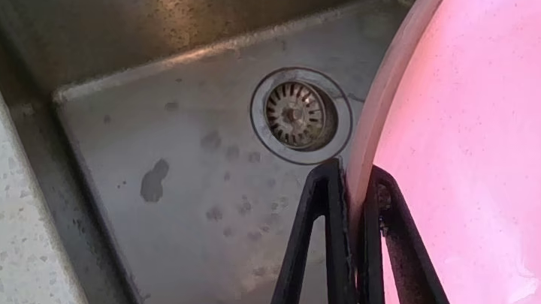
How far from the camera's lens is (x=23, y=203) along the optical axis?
0.267 metres

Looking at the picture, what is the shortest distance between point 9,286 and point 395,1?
0.550m

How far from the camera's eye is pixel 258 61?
22.00 inches

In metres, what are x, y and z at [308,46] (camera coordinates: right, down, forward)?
(0.045, -0.121, 0.581)

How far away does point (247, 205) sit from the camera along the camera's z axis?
1.645 feet

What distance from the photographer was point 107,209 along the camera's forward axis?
46.4cm

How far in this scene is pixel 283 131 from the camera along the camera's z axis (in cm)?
53.7

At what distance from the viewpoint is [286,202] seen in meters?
0.512

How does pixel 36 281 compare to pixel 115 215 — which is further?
pixel 115 215

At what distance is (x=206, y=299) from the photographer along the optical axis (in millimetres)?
465

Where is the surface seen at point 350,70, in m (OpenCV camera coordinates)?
(0.095, -0.094, 0.582)

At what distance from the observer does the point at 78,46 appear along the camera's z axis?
45.9cm

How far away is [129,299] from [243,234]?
125mm

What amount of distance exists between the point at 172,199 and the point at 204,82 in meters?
0.133

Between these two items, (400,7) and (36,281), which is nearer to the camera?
(36,281)

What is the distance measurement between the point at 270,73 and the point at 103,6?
7.52 inches

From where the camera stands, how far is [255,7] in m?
0.531

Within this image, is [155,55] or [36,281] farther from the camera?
[155,55]

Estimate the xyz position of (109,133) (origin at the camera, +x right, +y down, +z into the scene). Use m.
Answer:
(-0.159, -0.017, 0.493)

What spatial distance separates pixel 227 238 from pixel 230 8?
23.5 cm
